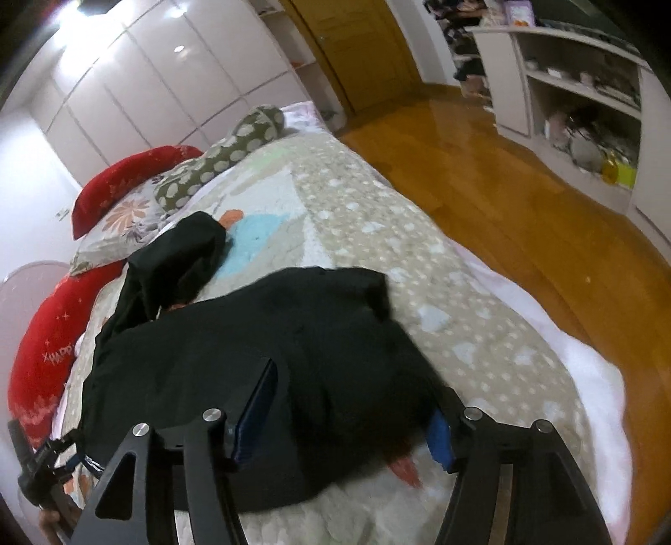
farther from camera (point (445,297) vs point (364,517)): point (445,297)
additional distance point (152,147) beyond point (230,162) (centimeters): 91.1
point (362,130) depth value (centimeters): 183.5
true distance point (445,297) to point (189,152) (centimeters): 111.6
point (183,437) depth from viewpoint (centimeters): 6.5
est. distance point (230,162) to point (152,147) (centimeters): 179.8
